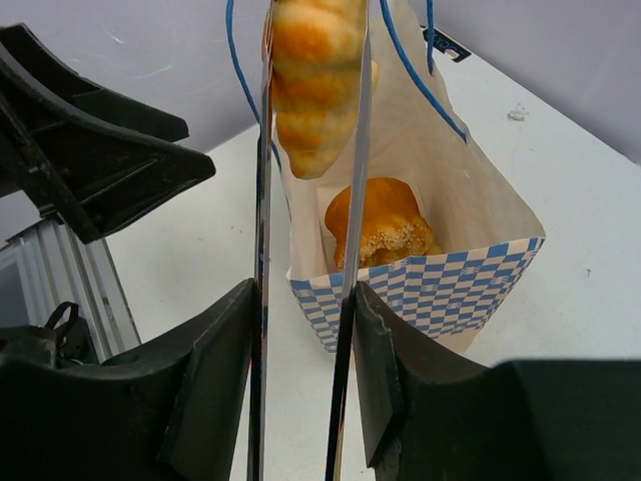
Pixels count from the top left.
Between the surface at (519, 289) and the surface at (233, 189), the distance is 43.8 cm.
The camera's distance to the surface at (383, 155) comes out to 52.8 cm.
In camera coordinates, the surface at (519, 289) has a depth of 47.9 cm.
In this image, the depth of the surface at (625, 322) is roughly 44.0 cm.
